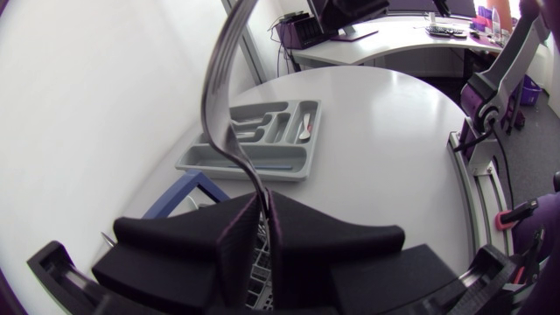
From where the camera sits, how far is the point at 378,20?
4.857ft

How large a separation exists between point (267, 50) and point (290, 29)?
36.7cm

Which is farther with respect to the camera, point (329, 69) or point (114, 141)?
point (329, 69)

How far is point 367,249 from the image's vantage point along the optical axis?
0.124ft

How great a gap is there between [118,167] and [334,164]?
670 millimetres

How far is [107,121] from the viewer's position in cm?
49.2

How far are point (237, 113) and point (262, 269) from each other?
556mm

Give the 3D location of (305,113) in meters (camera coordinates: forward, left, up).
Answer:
(0.569, -0.099, 0.086)

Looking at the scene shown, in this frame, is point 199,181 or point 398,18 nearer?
point 199,181

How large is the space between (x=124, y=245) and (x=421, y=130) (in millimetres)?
510

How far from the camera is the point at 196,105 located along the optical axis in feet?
2.837

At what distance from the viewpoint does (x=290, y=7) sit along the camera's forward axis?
171.6 cm

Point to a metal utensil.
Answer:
(215, 94)

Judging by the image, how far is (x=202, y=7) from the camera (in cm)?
84.5

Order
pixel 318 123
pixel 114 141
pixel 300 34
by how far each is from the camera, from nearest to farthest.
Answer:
pixel 318 123, pixel 114 141, pixel 300 34

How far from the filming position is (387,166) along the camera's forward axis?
33.8 cm

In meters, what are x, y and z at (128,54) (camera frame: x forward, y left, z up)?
(0.538, 0.531, 0.326)

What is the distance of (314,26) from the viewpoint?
113.8cm
